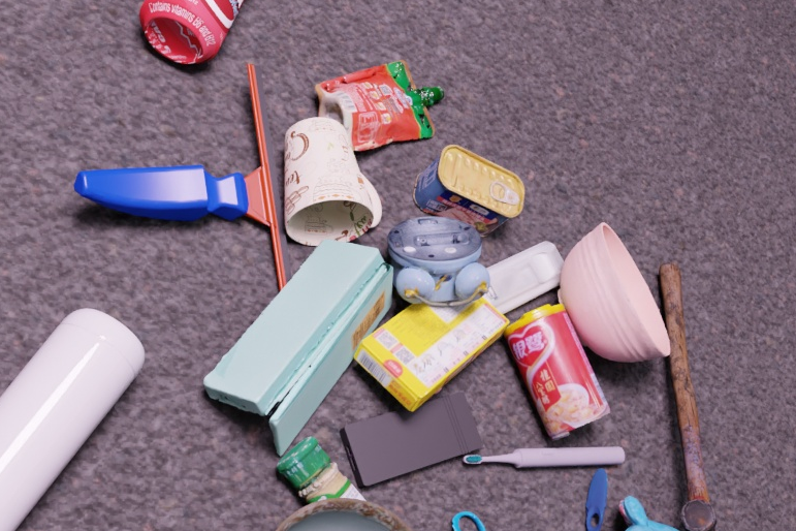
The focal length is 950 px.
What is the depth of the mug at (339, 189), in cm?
89.2
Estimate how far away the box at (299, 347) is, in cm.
83.0
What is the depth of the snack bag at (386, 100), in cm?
96.8
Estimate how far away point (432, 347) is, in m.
0.87
